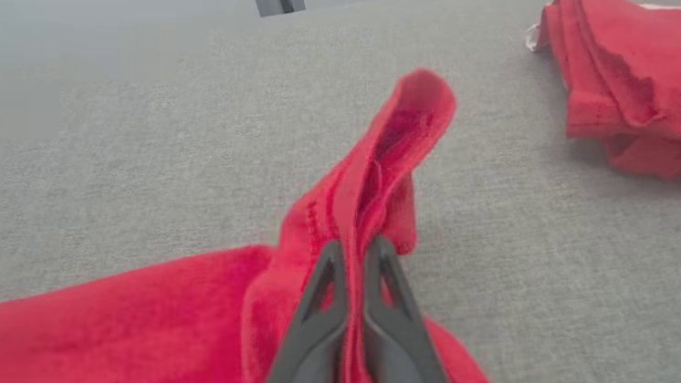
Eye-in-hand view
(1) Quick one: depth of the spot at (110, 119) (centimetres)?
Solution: 29.1
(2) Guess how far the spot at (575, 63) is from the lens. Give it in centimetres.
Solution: 20.7
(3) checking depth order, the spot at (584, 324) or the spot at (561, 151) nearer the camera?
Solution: spot at (584, 324)
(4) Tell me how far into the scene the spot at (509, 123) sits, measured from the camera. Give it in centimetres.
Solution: 22.8
